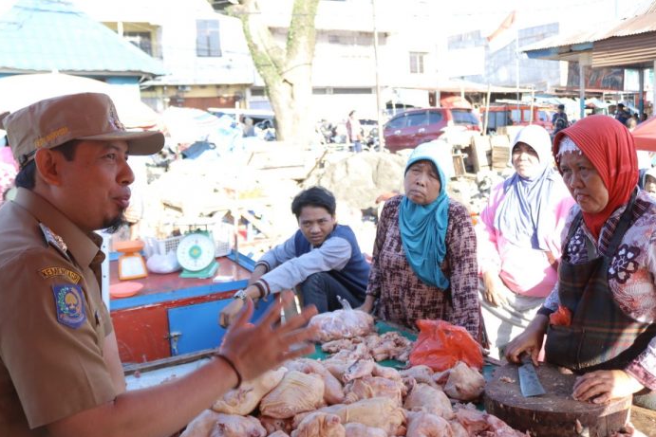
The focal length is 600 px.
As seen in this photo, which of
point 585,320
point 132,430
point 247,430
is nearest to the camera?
point 132,430

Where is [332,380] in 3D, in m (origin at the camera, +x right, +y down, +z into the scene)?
(0.02, 0.61, 2.25)

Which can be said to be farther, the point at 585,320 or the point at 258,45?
the point at 258,45

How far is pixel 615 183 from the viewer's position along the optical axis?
7.86 ft

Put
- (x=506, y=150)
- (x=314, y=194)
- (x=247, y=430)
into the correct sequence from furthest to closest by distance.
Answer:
1. (x=506, y=150)
2. (x=314, y=194)
3. (x=247, y=430)

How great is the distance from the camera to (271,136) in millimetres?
23332

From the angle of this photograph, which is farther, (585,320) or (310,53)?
(310,53)

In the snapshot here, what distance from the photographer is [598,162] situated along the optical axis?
241 cm

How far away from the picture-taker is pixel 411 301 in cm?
368

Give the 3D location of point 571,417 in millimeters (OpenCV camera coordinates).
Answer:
(830, 682, 2074)

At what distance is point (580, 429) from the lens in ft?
6.78

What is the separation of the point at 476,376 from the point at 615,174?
98 cm

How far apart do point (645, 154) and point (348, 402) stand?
25.9 ft

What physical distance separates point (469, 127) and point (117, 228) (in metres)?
19.0

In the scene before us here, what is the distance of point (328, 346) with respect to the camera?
10.0ft

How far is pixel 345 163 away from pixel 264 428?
1235 centimetres

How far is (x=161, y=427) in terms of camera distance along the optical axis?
1.41 metres

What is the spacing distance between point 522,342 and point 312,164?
1200 centimetres

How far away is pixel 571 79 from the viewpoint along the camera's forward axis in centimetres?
3431

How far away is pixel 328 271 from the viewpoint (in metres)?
4.20

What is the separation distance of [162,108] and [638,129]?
26998 mm

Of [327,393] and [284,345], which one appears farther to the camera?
[327,393]

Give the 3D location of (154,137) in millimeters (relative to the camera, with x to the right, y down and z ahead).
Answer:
(-565, -262, 1956)
